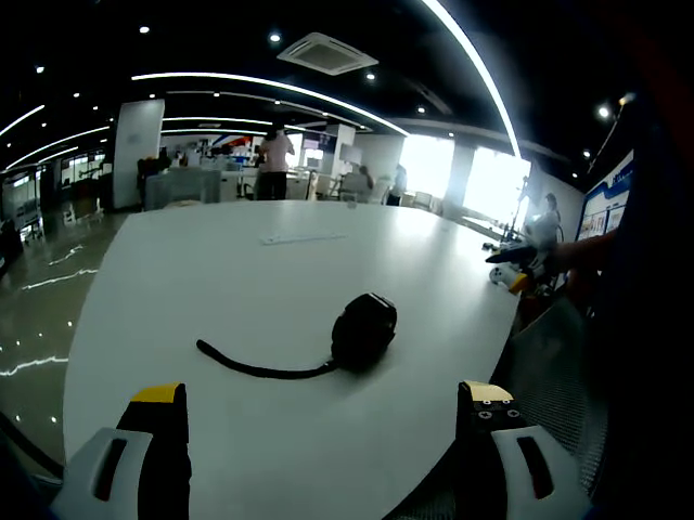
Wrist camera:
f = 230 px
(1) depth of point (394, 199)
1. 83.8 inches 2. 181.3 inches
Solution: 2
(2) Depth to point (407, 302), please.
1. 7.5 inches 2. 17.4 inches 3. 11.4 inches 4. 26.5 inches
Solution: 2
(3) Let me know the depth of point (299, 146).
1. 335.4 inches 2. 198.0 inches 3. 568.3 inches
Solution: 2
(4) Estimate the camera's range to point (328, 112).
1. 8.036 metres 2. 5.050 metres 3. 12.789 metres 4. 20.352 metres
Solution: 2
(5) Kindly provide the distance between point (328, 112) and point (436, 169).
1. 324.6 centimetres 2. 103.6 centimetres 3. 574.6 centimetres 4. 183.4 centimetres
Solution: 1
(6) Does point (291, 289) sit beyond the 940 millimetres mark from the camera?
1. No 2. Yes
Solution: 1
